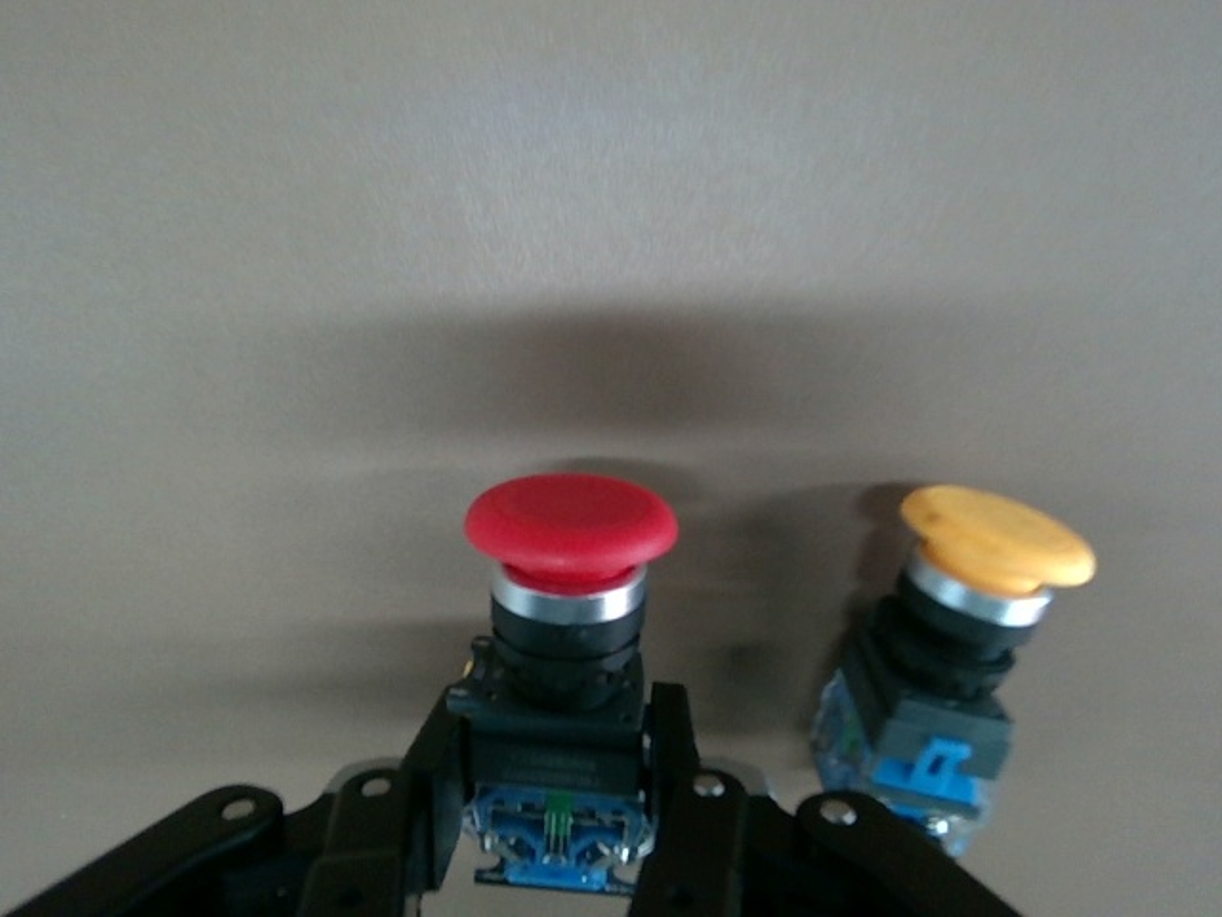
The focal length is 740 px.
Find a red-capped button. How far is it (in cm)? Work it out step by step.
Location: (566, 533)
Edge pixels: (466, 533), (676, 533)
Span in pixels = 676 - 466 = 210 px
Physical span ≈ 3.9 cm
Depth = focal length × physical span / span in pixels = 740 × 3.9 / 210 = 13.7 cm
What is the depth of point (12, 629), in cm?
19.9
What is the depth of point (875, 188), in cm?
16.5
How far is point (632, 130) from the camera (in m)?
0.164
